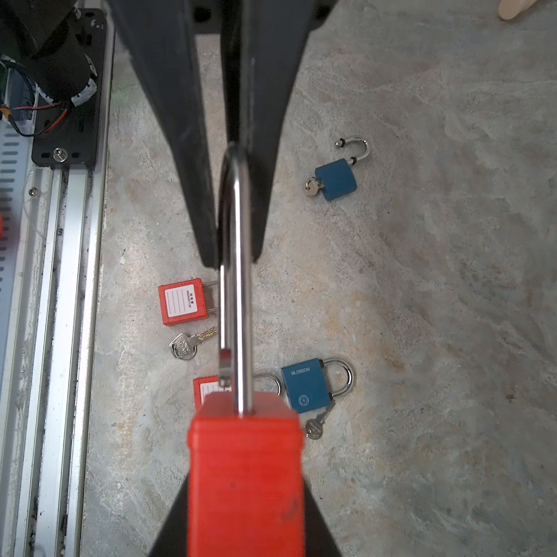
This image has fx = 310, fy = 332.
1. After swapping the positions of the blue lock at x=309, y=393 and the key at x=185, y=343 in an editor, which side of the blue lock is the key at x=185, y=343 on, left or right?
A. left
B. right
B
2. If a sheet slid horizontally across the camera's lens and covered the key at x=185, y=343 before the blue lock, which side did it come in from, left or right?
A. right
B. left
B
